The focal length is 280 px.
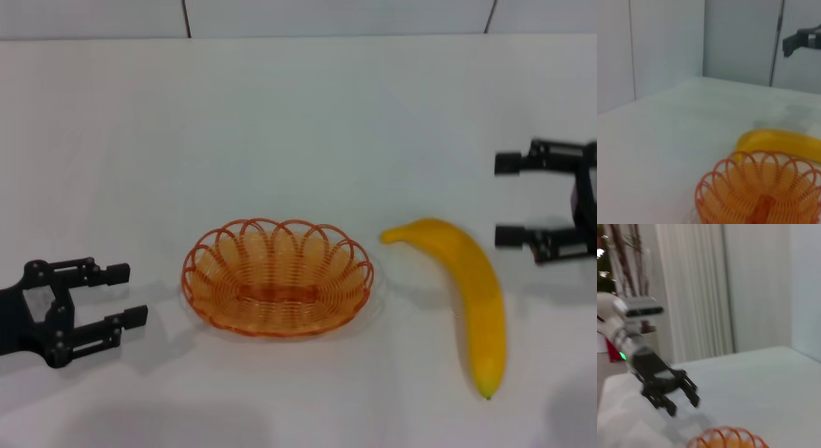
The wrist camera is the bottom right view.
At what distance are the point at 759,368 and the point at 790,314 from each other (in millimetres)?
260

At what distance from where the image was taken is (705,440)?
457mm

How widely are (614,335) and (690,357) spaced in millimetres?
1295

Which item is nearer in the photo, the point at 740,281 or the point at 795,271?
the point at 795,271

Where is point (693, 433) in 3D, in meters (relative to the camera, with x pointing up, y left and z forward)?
(-0.179, 0.029, 0.521)

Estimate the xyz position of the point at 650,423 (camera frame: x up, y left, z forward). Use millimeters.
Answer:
(-175, 117, 573)

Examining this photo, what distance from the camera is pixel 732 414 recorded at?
1.871 ft

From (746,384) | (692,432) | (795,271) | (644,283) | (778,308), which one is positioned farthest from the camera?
(644,283)

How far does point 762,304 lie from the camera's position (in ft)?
3.870

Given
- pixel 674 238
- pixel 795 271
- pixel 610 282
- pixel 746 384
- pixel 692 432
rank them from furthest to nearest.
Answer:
1. pixel 610 282
2. pixel 674 238
3. pixel 795 271
4. pixel 746 384
5. pixel 692 432

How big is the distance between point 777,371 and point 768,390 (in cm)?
11.4

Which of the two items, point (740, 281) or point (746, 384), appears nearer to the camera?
point (746, 384)

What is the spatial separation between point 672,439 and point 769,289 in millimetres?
752

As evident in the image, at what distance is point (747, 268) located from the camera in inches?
51.09

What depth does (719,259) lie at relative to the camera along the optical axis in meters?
1.586

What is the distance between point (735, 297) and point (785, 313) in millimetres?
566

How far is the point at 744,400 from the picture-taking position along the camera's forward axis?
2.039ft

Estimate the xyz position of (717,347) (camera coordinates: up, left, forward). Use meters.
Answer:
(-0.073, -0.052, 1.804)

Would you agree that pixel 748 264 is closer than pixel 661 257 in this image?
Yes

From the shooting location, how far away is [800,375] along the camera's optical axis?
71.7cm

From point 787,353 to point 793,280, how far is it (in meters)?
0.226

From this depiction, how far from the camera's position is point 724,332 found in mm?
1744

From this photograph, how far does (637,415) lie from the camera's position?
2.010ft
